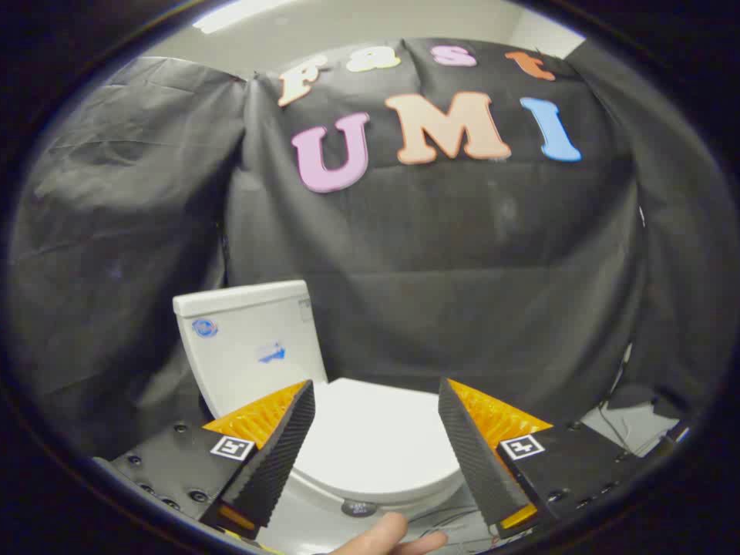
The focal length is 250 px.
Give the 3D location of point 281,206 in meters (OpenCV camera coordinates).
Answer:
(-0.330, -0.306, 0.871)

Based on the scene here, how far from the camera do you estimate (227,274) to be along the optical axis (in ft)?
2.896

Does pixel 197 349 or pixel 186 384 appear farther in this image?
pixel 186 384

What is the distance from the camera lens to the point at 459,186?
27.23 inches

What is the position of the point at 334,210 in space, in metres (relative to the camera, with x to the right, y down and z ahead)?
(-0.122, -0.258, 0.822)

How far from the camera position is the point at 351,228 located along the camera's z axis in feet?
2.662

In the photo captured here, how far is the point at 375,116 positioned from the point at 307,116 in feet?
1.001

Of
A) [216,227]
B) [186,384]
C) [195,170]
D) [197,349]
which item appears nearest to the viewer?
[197,349]

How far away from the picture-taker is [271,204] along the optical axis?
88.3cm

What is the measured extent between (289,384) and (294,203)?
675mm

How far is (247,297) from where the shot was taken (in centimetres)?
50.9

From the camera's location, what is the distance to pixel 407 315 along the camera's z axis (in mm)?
773

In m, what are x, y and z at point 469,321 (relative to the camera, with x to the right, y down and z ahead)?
(0.305, 0.156, 0.727)

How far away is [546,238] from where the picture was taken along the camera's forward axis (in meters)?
0.649

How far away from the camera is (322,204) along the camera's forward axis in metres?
0.830

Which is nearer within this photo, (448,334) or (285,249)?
(448,334)

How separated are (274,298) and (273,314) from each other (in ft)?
0.136

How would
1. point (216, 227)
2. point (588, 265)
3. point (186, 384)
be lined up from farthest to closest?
point (216, 227) > point (588, 265) > point (186, 384)

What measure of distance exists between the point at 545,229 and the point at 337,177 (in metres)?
0.706

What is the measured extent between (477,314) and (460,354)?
0.158 m

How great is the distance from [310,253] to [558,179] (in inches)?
35.24

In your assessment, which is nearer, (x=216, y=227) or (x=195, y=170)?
(x=195, y=170)

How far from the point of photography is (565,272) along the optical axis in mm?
645
